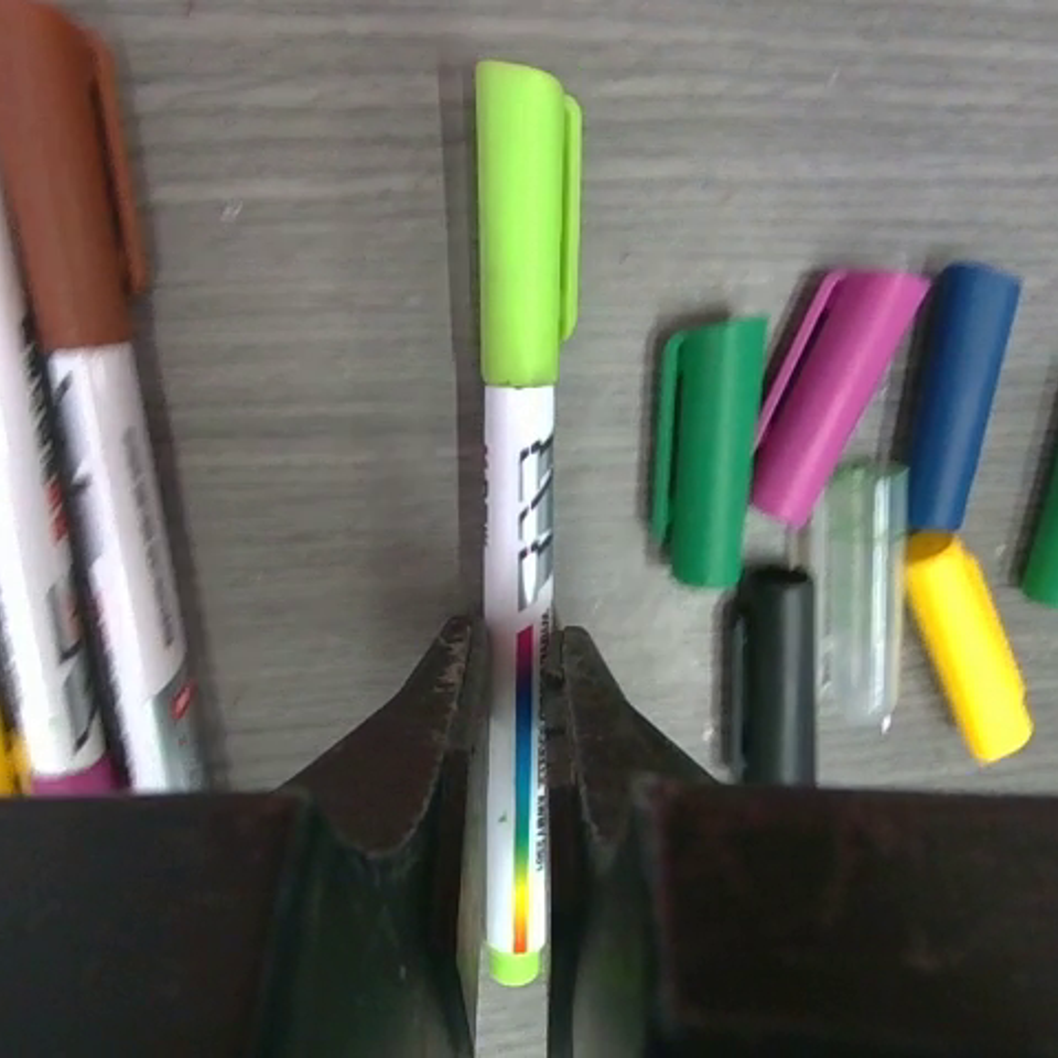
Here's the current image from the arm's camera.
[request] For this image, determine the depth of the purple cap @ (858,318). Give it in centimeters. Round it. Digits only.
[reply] 14
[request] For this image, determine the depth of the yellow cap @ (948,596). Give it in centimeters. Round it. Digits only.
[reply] 16
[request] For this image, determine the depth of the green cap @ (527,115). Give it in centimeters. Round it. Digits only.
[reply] 12
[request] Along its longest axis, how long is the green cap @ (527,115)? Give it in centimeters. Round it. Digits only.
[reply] 4
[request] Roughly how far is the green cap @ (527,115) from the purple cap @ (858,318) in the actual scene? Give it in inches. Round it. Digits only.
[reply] 2
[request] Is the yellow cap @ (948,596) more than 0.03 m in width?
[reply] No.
